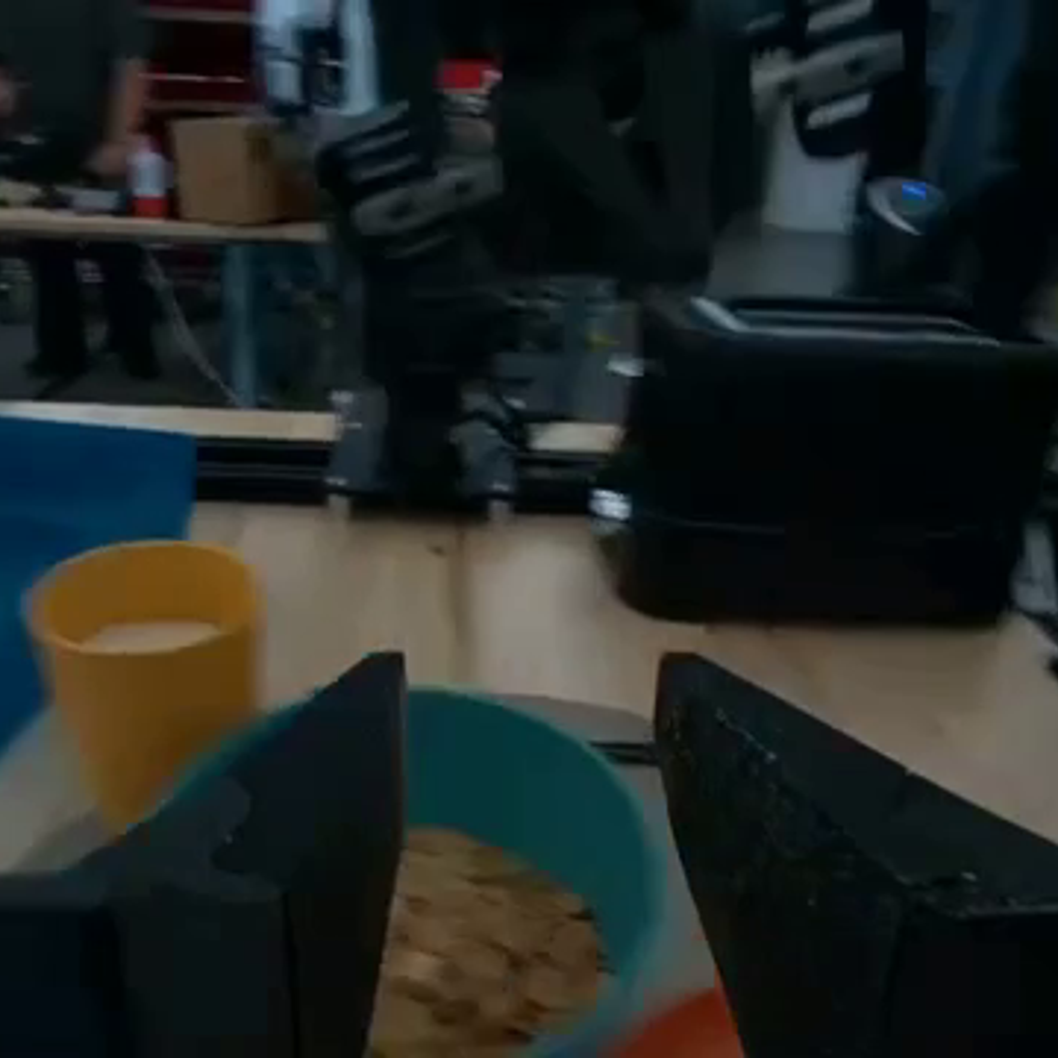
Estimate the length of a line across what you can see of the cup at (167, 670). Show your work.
Real size ≈ 7.0 cm
Edge pixels: (54, 708), (258, 640)
Size in the image = sqrt((258 - 54)^2 + (708 - 640)^2) = 215 px
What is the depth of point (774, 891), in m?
0.078
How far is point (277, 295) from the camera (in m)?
3.262
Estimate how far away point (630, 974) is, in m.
0.239
